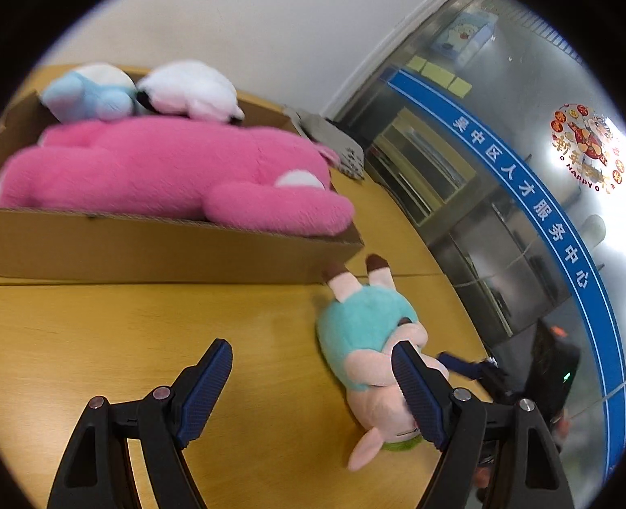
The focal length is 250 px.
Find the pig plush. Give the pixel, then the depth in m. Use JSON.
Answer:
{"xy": [366, 338], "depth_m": 0.241}

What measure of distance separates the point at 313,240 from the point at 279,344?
0.412 feet

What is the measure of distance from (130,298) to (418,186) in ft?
2.95

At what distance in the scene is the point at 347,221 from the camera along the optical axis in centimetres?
26.2

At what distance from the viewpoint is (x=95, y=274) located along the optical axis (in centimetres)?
17.5

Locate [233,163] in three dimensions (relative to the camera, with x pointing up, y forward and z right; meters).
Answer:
(0.089, 0.221, -0.075)

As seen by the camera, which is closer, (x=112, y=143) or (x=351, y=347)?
(x=112, y=143)

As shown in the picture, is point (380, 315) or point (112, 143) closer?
point (112, 143)

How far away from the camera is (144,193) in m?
0.18

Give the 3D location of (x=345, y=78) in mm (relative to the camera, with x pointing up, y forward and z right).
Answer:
(769, 880, 145)

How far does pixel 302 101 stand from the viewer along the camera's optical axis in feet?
3.04

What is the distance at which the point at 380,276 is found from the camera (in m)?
0.28

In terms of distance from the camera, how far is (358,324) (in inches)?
9.77

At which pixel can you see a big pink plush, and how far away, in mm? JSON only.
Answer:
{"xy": [168, 163], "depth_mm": 185}

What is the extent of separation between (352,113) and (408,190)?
48.1cm

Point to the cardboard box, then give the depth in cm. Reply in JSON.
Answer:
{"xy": [147, 253], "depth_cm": 18.8}

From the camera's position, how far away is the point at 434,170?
78.0cm

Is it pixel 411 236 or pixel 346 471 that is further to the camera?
pixel 411 236

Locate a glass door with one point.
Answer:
(513,196)

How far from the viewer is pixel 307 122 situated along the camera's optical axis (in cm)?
68.2

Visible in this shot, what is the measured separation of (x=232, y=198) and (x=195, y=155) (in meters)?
0.06
